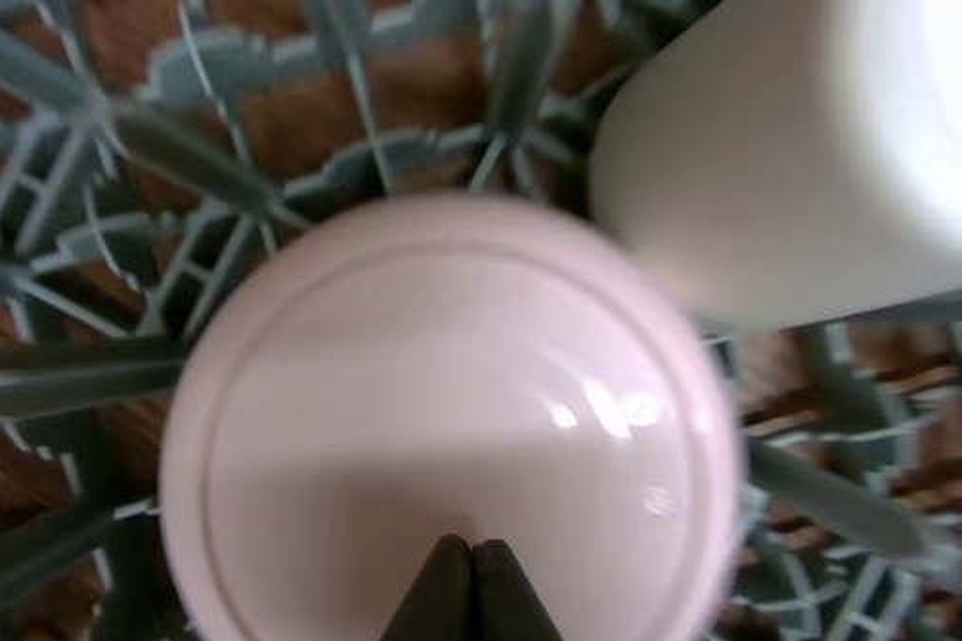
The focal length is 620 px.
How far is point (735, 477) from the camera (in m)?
0.10
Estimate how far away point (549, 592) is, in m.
0.10
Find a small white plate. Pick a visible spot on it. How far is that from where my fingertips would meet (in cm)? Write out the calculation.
Where the fingertips would meet: pixel (467, 566), depth ≈ 9.5 cm
Small white plate: pixel (454, 381), depth ≈ 9.8 cm
Forward = object depth - fingertip depth = 9.8 - 9.5 = 0.3 cm
Right of the fingertips ≈ -0.2 cm
Down from the fingertips ≈ -2.8 cm
Distance = sqrt(forward^2 + right^2 + down^2) = sqrt(0.3^2 + (-0.2)^2 + (-2.8)^2) = 2.8 cm
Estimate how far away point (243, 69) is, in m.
0.17
